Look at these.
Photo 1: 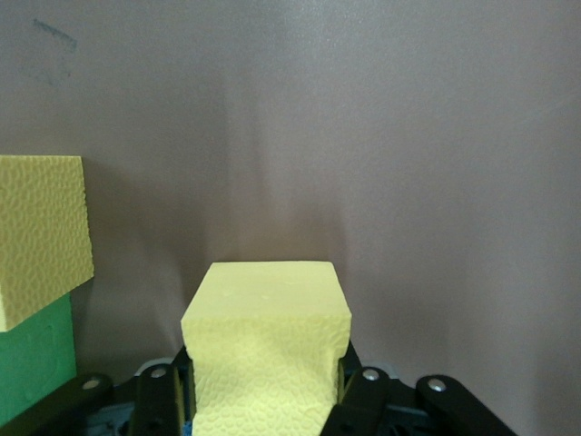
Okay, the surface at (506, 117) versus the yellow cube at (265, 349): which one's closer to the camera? The yellow cube at (265, 349)
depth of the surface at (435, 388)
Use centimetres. 10.5 cm
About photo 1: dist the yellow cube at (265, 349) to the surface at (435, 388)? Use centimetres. 5.5 cm
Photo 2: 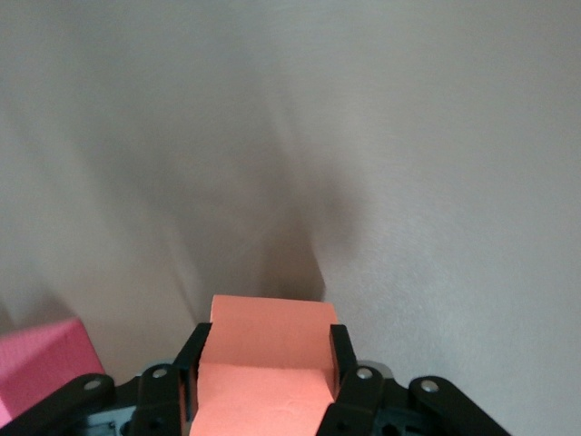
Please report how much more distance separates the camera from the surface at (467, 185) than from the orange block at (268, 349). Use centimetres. 3.6 cm
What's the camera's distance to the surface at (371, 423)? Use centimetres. 8.6 cm
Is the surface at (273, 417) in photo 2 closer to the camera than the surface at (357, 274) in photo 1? Yes
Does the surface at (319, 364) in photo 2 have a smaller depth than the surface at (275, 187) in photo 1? Yes
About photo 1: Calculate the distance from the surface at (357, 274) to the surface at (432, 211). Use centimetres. 5.1 cm
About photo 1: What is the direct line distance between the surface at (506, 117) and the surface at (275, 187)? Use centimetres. 12.1 cm
